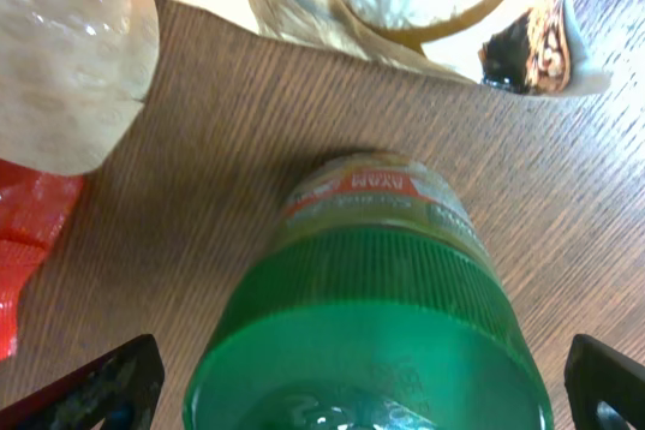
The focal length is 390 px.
axial distance tip to the beige snack packet at (x=503, y=43): 2.9cm
gripper line to the beige snack packet at (x=503, y=43), vertical (wrist cam): 6.9cm up
wrist cam up-down from the gripper axis to the green jar: 2.9cm up
left or right from the fingertips to the beige snack packet at (x=503, y=43): right
